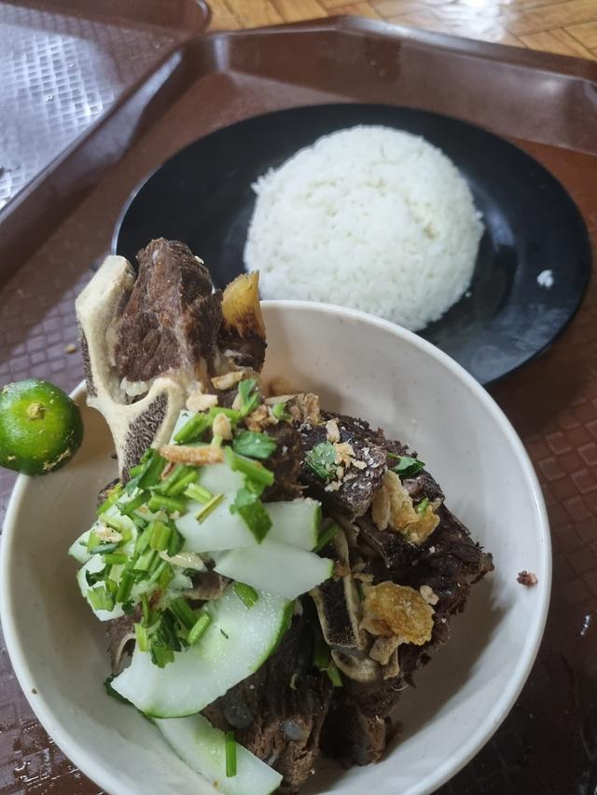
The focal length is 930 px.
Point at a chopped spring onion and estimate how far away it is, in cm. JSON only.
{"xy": [252, 513], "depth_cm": 23.3}
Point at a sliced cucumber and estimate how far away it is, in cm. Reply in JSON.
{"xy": [207, 657], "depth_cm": 26.0}
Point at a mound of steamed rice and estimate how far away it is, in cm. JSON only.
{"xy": [366, 226], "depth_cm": 48.1}
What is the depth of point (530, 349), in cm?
40.0
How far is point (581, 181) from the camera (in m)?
0.507
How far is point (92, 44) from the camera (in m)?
0.621
